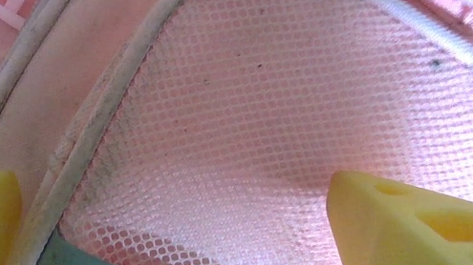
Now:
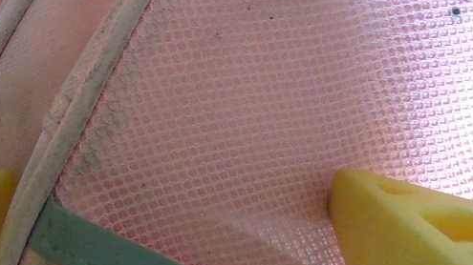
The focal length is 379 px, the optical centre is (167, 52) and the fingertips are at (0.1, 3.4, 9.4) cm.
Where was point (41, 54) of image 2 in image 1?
[48, 94]
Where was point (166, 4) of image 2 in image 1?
[161, 55]
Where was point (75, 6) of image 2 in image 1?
[79, 50]
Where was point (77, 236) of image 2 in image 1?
out of view
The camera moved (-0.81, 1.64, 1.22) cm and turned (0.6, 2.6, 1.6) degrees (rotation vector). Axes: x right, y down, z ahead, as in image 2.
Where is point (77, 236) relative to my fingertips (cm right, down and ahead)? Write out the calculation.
Match in image 1: out of view, so can't triangulate
Depth ≈ 8.0 cm
Right of the camera = (x - centre x) * depth / focal length = (77 - 167) * 8.0 / 379 = -1.9 cm
Down from the camera = (y - centre y) * depth / focal length = (236 - 52) * 8.0 / 379 = 3.9 cm
From the fingertips = (right, down, depth) - fingertips = (-1.9, 3.9, 8.0) - (0.1, 3.4, 9.4) = (-2.0, 0.5, -1.4) cm
Would closing now pinch that exact spot? maybe
